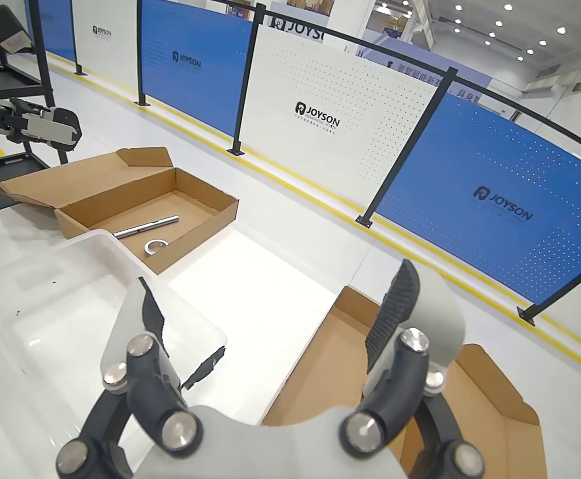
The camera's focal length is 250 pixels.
Give me the range from the camera to point column 291, row 1.
Options: 4.50 meters | 2.90 meters | 6.98 meters
4.50 meters
Which is closer to the camera if you compare point column 231, row 293 and point column 449, row 179?
Options: point column 231, row 293 | point column 449, row 179
point column 231, row 293
How far away does point column 438, row 226 sit from the point where this was shot?
Options: 5.73 meters | 1.64 meters | 3.07 meters | 0.88 meters
1.64 meters
How big is the depth gap between point column 443, row 259 and point column 334, row 354?
Options: 1.89 meters | 2.81 meters | 1.28 meters | 0.86 meters
1.28 meters
What's the depth of point column 205, row 190 in this frame?
Options: 1.36 meters | 0.93 meters | 0.63 meters
0.63 meters
